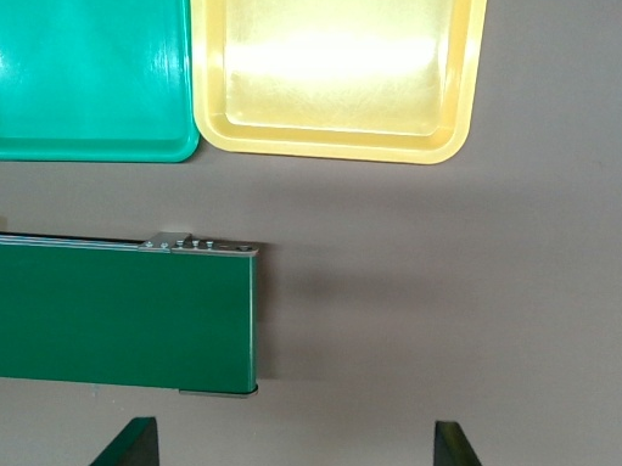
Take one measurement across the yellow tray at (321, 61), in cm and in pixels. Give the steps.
Actual span ≈ 26.4 cm
Edges: (194, 65), (476, 65)
Apparent span = 476 - 194 = 282 px
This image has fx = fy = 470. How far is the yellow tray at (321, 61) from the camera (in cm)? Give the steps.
Distance from the camera = focal length * actual span / apparent span = 470 * 26.4 / 282 = 44.0 cm
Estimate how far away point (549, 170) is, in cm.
48.2
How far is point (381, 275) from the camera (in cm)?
52.3
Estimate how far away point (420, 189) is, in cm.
49.3
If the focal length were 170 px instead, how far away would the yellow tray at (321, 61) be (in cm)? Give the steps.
Distance from the camera = focal length * actual span / apparent span = 170 * 26.4 / 282 = 15.9 cm
